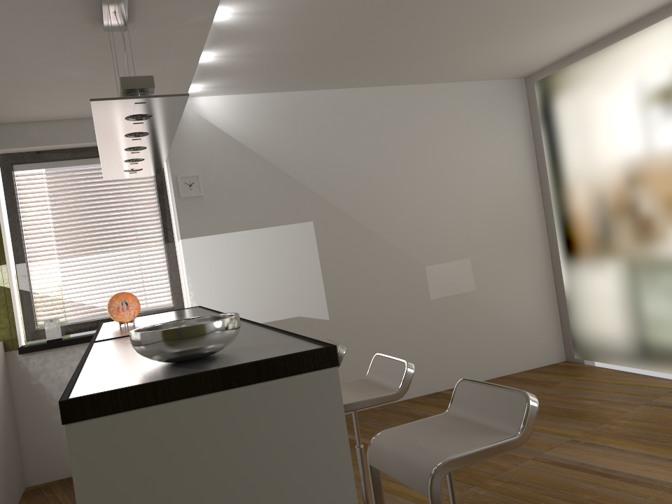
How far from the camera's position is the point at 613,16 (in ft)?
14.7

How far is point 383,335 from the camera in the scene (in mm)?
5376

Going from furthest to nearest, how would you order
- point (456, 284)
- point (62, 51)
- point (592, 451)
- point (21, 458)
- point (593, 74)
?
point (456, 284)
point (593, 74)
point (21, 458)
point (592, 451)
point (62, 51)

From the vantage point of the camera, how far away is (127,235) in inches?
197

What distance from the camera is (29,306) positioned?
15.5 feet

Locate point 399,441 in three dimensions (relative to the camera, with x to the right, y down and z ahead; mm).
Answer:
(204, 610, 1999)

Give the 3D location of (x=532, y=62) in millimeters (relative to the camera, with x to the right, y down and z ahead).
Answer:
(1718, -1657, 5440)

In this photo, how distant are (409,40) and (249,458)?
352 centimetres

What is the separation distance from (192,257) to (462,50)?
263 centimetres

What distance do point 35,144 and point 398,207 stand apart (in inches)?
116

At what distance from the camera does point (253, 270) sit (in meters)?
5.03

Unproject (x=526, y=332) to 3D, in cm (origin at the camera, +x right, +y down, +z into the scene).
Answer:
(180, 76, 585)

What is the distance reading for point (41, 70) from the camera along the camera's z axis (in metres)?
3.61

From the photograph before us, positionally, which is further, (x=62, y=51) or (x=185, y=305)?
(x=185, y=305)

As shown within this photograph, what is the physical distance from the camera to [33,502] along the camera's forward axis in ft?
13.7

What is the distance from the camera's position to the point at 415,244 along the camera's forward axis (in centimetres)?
552

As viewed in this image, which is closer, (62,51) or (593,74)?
(62,51)

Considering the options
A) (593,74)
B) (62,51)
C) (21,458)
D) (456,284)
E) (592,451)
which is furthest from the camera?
(456,284)

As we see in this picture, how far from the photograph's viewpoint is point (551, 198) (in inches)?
229

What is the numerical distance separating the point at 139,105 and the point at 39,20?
1205mm

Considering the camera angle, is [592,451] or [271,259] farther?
[271,259]

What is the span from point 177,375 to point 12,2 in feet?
6.97

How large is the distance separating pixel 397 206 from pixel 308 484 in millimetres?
4090
